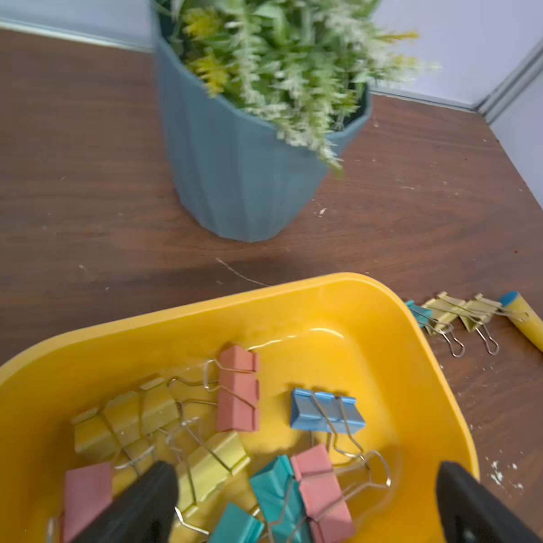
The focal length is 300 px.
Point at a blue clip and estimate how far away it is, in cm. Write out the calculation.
Position in the image: (306, 417)
Edge pixels: (291, 408), (360, 414)
Span in pixels = √((360 − 291)² + (414 − 408)²) = 69 px
Physical span ≈ 5.2 cm
Distance from the camera = focal length × physical span / span in pixels = 300 × 5.2 / 69 = 22.6 cm
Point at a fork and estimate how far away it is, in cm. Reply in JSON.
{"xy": [520, 313], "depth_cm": 34.6}
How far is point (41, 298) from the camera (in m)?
0.193
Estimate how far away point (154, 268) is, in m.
0.226
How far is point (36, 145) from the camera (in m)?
0.228
